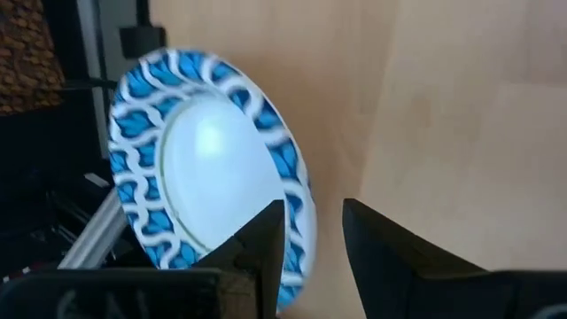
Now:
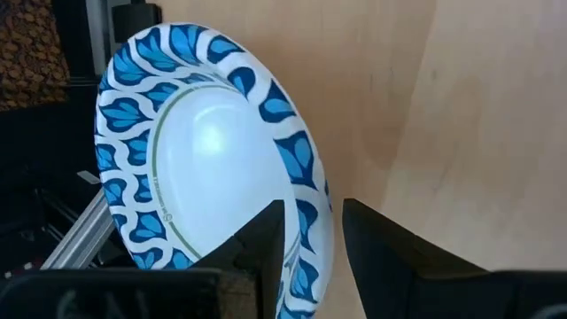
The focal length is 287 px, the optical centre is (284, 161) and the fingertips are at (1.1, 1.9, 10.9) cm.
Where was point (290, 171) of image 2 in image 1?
[280, 170]
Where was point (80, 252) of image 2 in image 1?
[95, 248]
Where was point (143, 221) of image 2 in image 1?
[153, 217]
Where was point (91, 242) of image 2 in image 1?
[105, 239]
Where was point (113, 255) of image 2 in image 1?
[125, 250]
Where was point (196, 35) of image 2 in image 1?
[199, 60]
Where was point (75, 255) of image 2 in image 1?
[90, 252]
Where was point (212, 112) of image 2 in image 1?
[212, 120]
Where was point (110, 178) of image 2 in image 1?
[122, 179]
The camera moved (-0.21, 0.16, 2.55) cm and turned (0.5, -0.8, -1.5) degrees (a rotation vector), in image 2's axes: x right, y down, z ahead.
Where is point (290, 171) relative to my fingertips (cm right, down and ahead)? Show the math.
In image 1: (280, 170)
Lens distortion: small
With the camera's turn undone = (280, 170) rotated by (-0.5, 0.8, 1.5) degrees = (284, 172)
Parallax in x = 284 - 290 = -6 px, too small to triangulate
Depth by eye ≈ 9.8 cm
Right of the camera = (x - centre x) · depth / focal length = (290 - 284) · 9.8 / 287 = 0.2 cm
Down from the camera = (y - centre y) · depth / focal length = (171 - 161) · 9.8 / 287 = 0.3 cm
Offset = (right, down, depth) - fingertips = (0.2, 0.3, 9.8) - (1.1, 1.9, 10.9) = (-0.9, -1.6, -1.1) cm
Between the fingers? maybe
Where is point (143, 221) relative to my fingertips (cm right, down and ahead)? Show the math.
In image 1: (153, 217)
Lens distortion: small
With the camera's turn undone = (153, 217) rotated by (-0.5, 0.8, 1.5) degrees = (156, 216)
Parallax in x = 156 - 143 = 13 px
Pixels from centre = 156 - 284 = -128 px
Depth = (focal length · move right - pixels from centre · move ahead) / parallax = (287 · (-0.21) - (-128) · 2.55) / 13 = (-60.27 - (-326.4)) / 13 = 266.13 / 13 = 20.5 cm
Right of the camera = (x - centre x) · depth / focal length = (143 - 284) · 20.5 / 287 = -10.1 cm
Down from the camera = (y - centre y) · depth / focal length = (221 - 161) · 20.5 / 287 = 4.3 cm
Offset = (right, down, depth) - fingertips = (-10.1, 4.3, 20.5) - (1.1, 1.9, 10.9) = (-11.2, 2.4, 9.6) cm
Between the fingers? no
